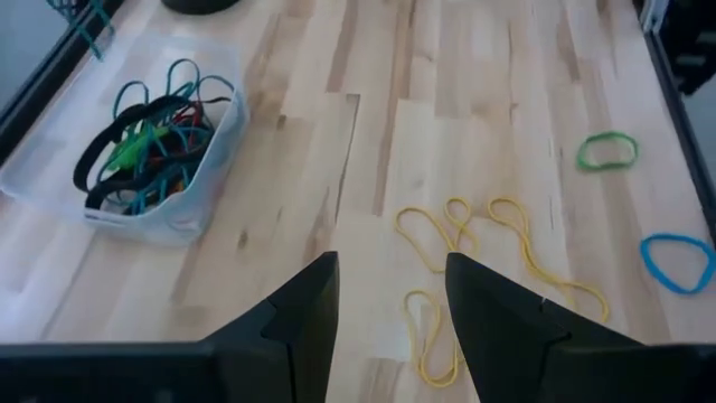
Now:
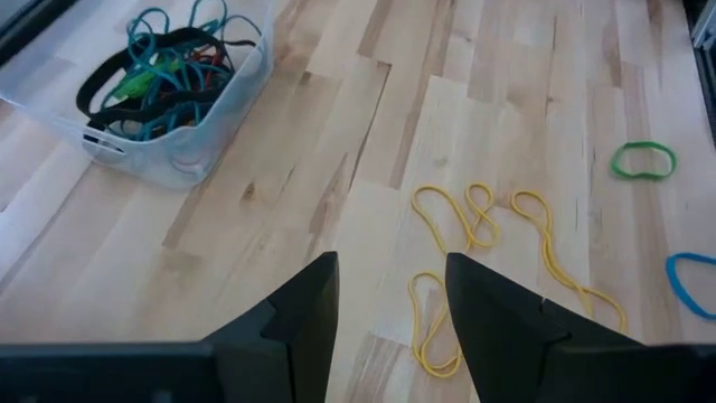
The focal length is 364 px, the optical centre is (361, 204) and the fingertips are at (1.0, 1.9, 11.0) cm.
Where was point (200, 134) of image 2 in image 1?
[191, 194]
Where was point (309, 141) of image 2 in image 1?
[292, 182]
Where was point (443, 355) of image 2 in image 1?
[441, 366]
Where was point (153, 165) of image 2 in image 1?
[152, 229]
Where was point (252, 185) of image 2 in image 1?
[245, 232]
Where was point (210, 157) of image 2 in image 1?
[203, 212]
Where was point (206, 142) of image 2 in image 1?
[197, 200]
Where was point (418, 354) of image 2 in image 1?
[418, 368]
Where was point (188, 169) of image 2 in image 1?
[184, 227]
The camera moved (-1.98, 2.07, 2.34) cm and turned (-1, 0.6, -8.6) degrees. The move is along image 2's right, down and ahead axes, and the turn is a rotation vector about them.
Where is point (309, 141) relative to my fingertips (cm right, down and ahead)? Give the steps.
Match in image 1: (292, 182)
Lens distortion: small
Without the rotation = (292, 182) rotated by (1, -0.6, 8.6) degrees = (293, 165)
Shift in y = 165 - 141 = 24 px
Pixels from centre = 165 - 204 = -39 px
Depth = (focal length * move down - pixels from centre * move ahead) / shift = (364 * 2.07 - (-39) * 2.34) / 24 = (753.48 - (-91.26)) / 24 = 844.74 / 24 = 35.2 cm
Right of the camera = (x - centre x) * depth / focal length = (309 - 361) * 35.2 / 364 = -5.0 cm
Down from the camera = (y - centre y) * depth / focal length = (141 - 204) * 35.2 / 364 = -6.1 cm
Offset = (right, down, depth) - fingertips = (-5.0, -6.1, 35.2) - (1.0, 1.9, 11.0) = (-6.0, -8.0, 24.2) cm
Between the fingers? no
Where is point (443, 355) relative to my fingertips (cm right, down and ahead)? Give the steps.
Match in image 1: (441, 366)
Lens distortion: small
Without the rotation = (441, 366) rotated by (1, -0.6, 8.6) degrees = (412, 368)
Shift in x = 412 - 443 = -31 px
Pixels from centre = 412 - 361 = 51 px
Depth = (focal length * move right - pixels from centre * move ahead) / shift = (364 * (-1.98) - 51 * 2.34) / (-31) = (-720.72 - 119.34) / (-31) = -840.06 / (-31) = 27.1 cm
Right of the camera = (x - centre x) * depth / focal length = (443 - 361) * 27.1 / 364 = 6.1 cm
Down from the camera = (y - centre y) * depth / focal length = (355 - 204) * 27.1 / 364 = 11.2 cm
Offset = (right, down, depth) - fingertips = (6.1, 11.2, 27.1) - (1.0, 1.9, 11.0) = (5.1, 9.3, 16.1) cm
Between the fingers? no
